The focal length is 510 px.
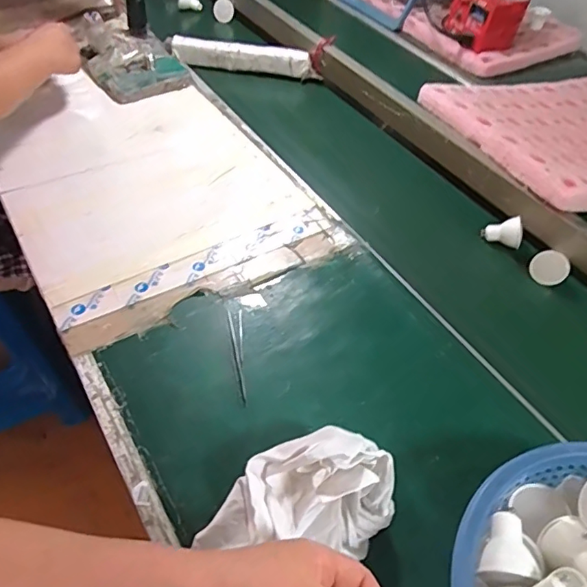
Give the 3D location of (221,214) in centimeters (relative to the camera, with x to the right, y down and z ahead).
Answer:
(-10.9, -11.8, 77.0)

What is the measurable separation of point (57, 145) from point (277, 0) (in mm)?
874

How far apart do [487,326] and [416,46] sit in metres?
0.812

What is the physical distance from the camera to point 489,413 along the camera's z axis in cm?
55.6

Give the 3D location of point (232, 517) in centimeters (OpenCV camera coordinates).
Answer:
(-5.6, 20.8, 47.7)

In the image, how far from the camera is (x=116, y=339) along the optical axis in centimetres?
60.5

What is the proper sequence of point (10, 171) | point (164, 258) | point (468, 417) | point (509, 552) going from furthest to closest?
1. point (10, 171)
2. point (164, 258)
3. point (468, 417)
4. point (509, 552)

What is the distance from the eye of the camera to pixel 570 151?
2.700ft

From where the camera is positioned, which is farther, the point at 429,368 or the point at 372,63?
the point at 372,63

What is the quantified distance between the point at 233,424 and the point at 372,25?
3.888 ft

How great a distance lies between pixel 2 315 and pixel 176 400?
623 millimetres

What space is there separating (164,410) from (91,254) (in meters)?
0.259

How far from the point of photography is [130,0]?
101.4cm

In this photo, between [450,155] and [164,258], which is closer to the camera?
[164,258]

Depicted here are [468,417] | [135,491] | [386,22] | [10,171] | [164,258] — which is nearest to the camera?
[135,491]

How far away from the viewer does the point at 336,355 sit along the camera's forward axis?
612mm

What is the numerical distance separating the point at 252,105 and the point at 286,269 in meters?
0.552

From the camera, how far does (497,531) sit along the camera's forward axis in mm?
394

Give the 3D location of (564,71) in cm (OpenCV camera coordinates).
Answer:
(62.8, -51.3, 118.7)

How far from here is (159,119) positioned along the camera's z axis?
3.021ft

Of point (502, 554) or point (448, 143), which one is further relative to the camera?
point (448, 143)

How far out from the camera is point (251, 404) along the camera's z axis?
1.847ft

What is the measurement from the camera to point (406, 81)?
1308 mm
